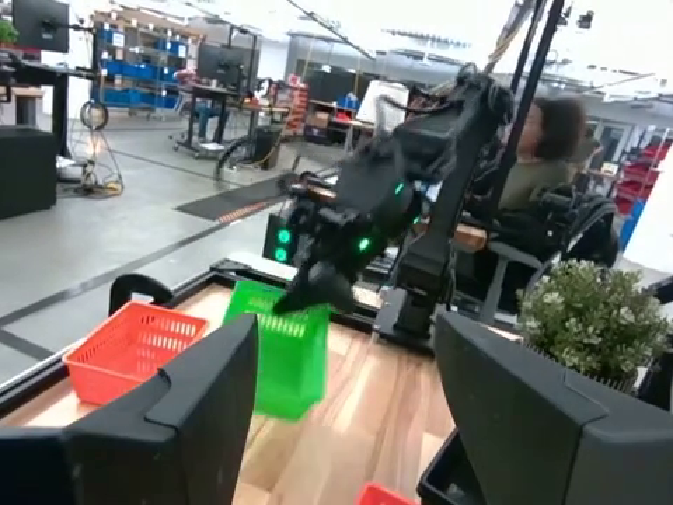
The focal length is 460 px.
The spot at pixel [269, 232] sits 2.70 m from the camera.
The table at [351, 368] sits 0.67 m from the camera.
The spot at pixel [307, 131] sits 5.35 m from the camera.
